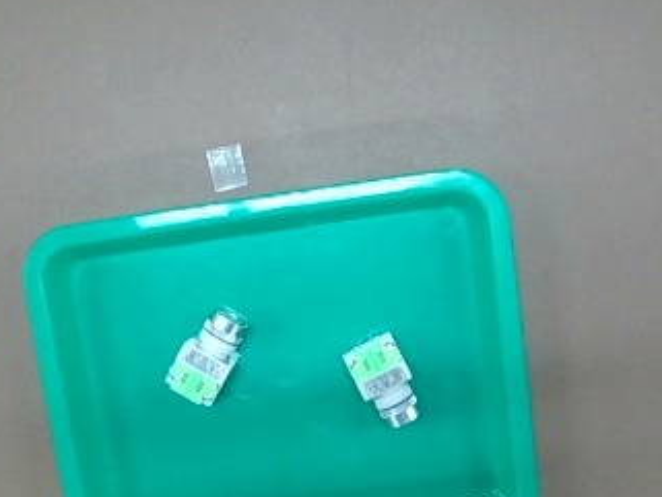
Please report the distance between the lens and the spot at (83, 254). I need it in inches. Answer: Roughly 22.0in.
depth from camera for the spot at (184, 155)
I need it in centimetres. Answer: 58.6cm.
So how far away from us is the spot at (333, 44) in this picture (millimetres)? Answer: Looks like 584mm.
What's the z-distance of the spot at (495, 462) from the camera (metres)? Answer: 0.568m from the camera.
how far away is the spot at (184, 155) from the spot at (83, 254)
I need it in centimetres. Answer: I get 10.2cm.
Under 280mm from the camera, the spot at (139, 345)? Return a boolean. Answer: false
